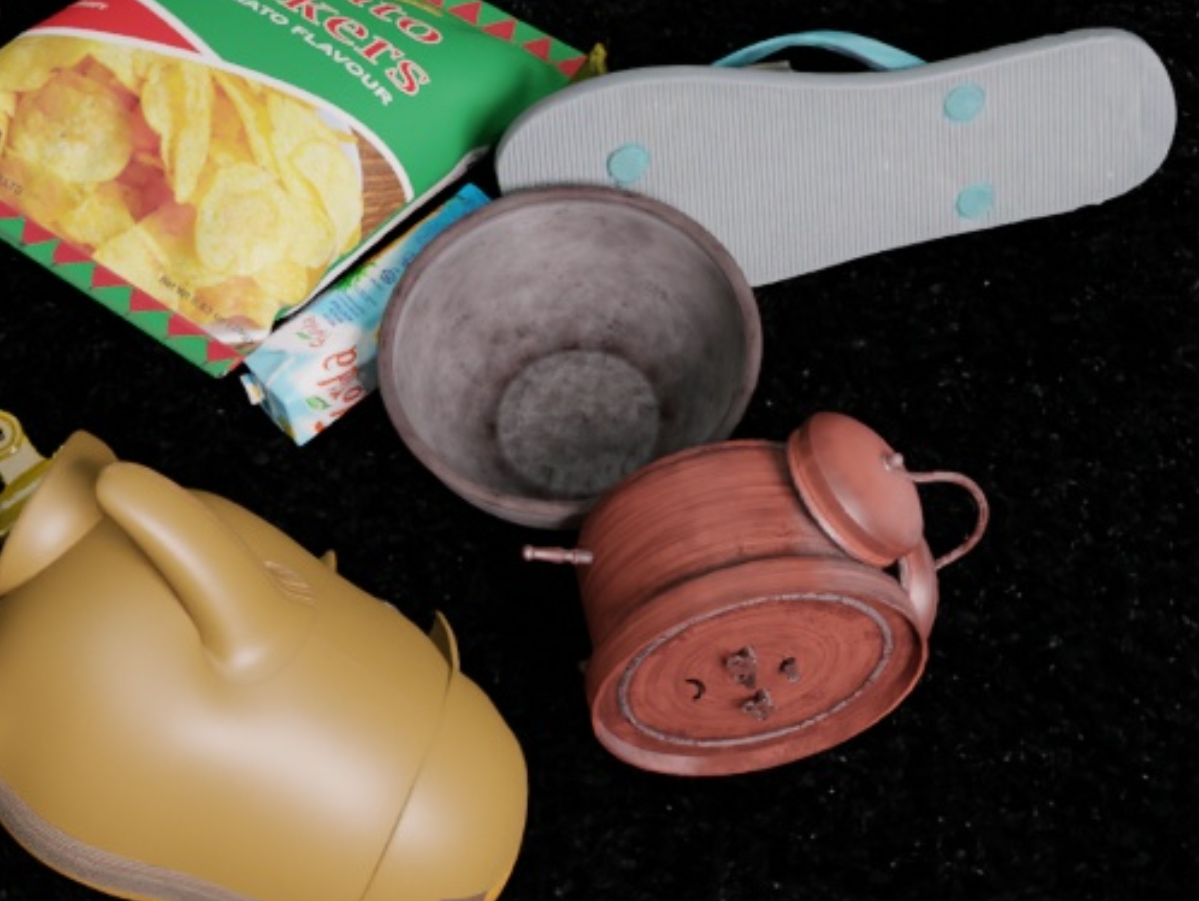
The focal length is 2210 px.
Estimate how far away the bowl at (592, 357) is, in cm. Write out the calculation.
Opposite edges: (377, 357), (762, 357)
Physical span ≈ 15.0 cm
Span in the image = 762 - 377 = 385 px
Depth = focal length * physical span / span in the image = 2210 * 15.0 / 385 = 86.1 cm
